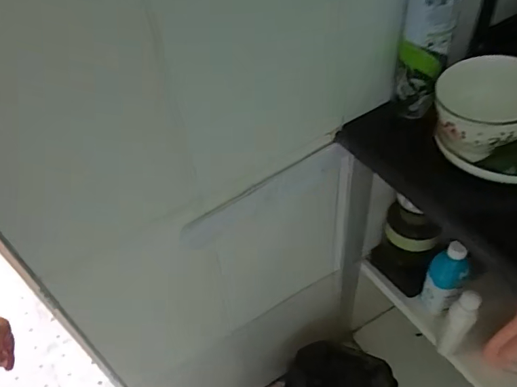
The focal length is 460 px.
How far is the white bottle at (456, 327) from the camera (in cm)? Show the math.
Edge pixels: (477, 293), (438, 352)
Actual size ≈ 12.7 cm
Apparent size = √((477 − 438)² + (352 − 293)²) = 71 px
Depth = focal length × actual size ÷ apparent size = 460 × 12.7 ÷ 71 = 82.3 cm
